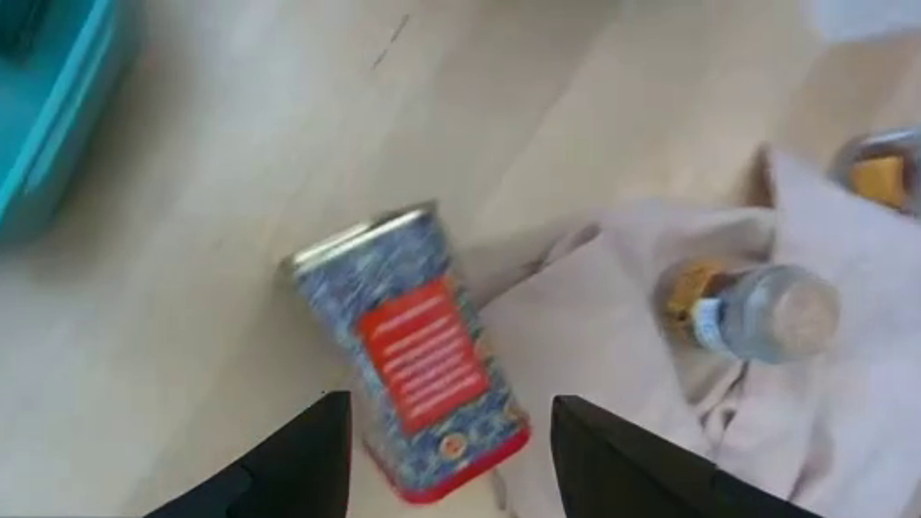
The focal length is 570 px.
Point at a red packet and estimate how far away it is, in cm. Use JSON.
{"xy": [416, 359], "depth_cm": 15.9}
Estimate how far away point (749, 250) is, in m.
0.26
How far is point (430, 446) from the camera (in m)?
0.16
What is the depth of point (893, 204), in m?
0.26
